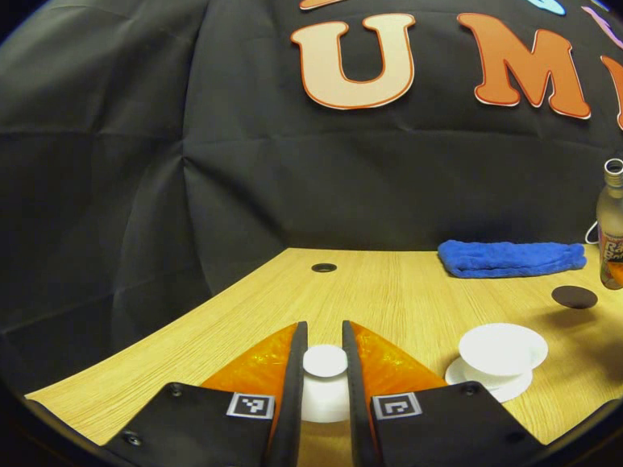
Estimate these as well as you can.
Q1. Estimate the camera's range to the point at [529, 229]. [mm]
A1. approximately 498 mm

Q2. I want the one farther from the camera, the point at [242, 400] or the point at [401, 373].
A2. the point at [401, 373]

Q3. I'm trying to tell which is farther from the camera, the point at [149, 158] or the point at [236, 143].
A3. the point at [236, 143]

Q4. In this picture, how far from the camera is the point at [155, 52], in mm?
A4. approximately 425 mm

Q5. Depth estimate for the point at [444, 392], please. [mm]
A5. approximately 63 mm

